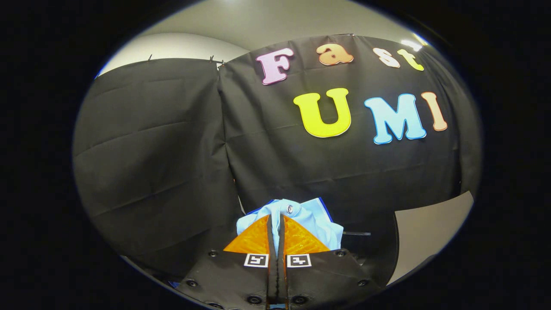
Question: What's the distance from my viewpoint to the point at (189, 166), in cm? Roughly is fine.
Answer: About 65 centimeters from the camera.

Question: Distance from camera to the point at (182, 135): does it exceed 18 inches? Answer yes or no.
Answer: yes

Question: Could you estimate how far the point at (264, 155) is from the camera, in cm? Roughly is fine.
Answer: Looks like 81 centimeters.

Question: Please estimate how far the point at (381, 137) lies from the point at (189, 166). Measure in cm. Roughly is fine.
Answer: Somewhere around 108 centimeters.

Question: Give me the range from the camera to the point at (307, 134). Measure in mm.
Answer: Its depth is about 765 millimeters.

